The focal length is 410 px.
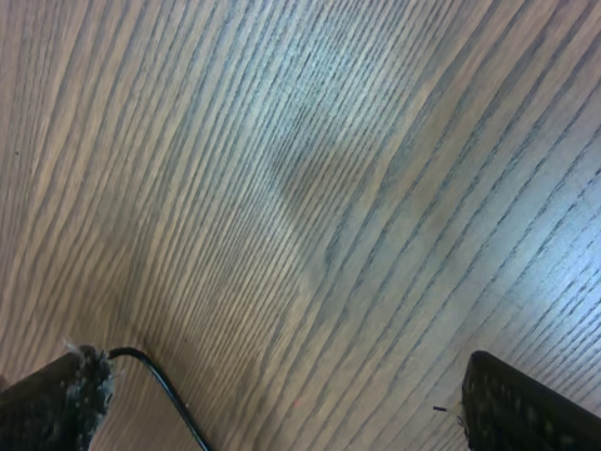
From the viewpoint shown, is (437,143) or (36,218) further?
(36,218)

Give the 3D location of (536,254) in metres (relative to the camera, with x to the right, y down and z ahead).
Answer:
(0.106, 0.013, 0.184)

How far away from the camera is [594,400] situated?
0.657 ft

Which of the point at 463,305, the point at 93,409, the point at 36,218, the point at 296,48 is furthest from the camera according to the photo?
the point at 36,218

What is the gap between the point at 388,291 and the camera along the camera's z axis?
20.5 centimetres

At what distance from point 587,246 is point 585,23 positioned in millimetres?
91

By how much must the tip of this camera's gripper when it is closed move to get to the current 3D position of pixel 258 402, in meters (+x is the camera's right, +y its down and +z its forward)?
(-0.023, 0.073, 0.150)

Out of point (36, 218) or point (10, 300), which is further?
point (10, 300)

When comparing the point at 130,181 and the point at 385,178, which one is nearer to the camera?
the point at 385,178

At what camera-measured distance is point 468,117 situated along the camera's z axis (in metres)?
0.172

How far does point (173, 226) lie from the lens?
21.8 centimetres

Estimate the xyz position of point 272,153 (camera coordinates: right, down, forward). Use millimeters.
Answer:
(-14, -34, 195)

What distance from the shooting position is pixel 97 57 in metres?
0.197

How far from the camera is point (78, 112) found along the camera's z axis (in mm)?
209

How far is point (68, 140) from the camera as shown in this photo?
21.5cm

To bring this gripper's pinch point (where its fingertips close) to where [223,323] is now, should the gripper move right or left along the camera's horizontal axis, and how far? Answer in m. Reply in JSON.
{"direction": "left", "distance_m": 0.042}

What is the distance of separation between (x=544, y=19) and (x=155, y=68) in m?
0.167

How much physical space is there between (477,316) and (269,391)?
0.125 m

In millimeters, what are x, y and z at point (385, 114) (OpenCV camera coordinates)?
(37, -49, 179)

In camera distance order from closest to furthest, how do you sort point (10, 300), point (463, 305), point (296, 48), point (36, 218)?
point (296, 48) < point (463, 305) < point (36, 218) < point (10, 300)

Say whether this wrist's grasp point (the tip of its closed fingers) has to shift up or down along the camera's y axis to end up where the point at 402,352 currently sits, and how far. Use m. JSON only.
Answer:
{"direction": "down", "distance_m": 0.032}

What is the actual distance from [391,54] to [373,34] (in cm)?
1.1

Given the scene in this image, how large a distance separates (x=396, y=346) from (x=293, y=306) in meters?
0.058

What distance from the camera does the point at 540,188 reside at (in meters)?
0.175

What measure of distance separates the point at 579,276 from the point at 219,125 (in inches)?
7.04

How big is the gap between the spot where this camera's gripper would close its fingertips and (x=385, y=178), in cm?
11.6

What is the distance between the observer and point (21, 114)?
21.6 cm
